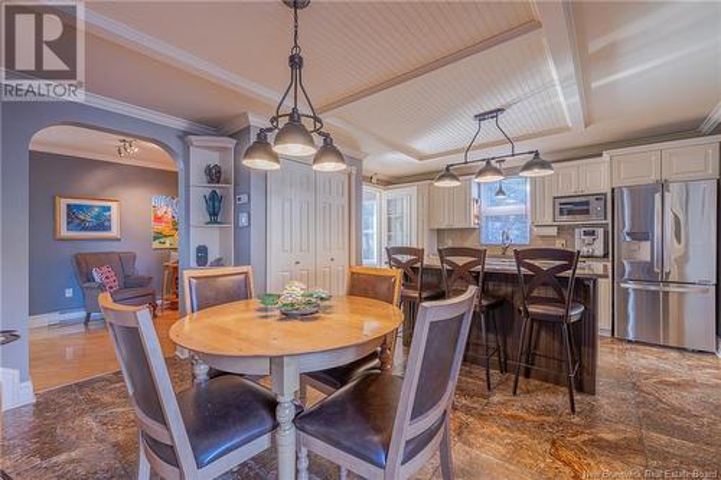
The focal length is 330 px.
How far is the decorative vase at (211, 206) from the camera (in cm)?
352.1
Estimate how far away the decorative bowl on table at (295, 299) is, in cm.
175.3
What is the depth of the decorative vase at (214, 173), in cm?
353.1
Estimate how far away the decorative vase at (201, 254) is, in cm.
352.5
